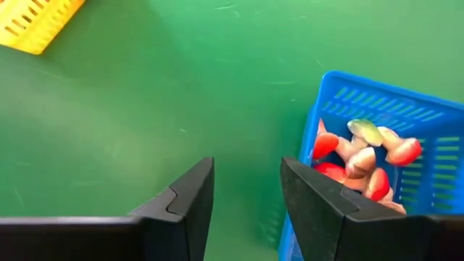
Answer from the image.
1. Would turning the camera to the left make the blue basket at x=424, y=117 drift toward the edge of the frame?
yes
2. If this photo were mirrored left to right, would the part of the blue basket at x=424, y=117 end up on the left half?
yes
